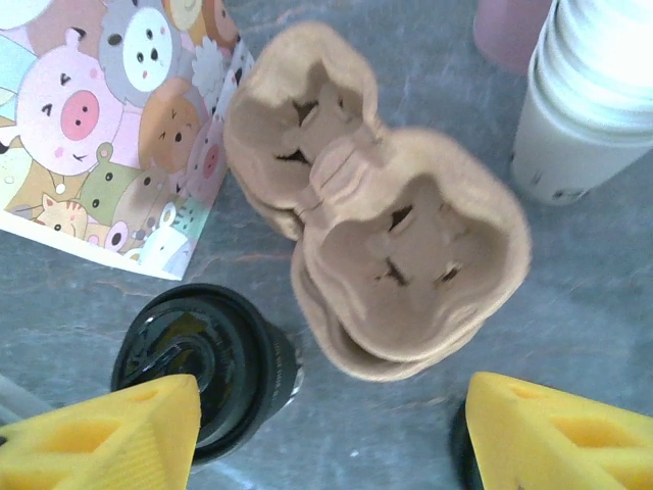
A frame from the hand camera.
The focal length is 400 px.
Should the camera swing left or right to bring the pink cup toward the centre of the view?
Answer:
right
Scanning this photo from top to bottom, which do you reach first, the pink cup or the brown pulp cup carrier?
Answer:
the pink cup
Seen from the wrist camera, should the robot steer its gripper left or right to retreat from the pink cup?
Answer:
left
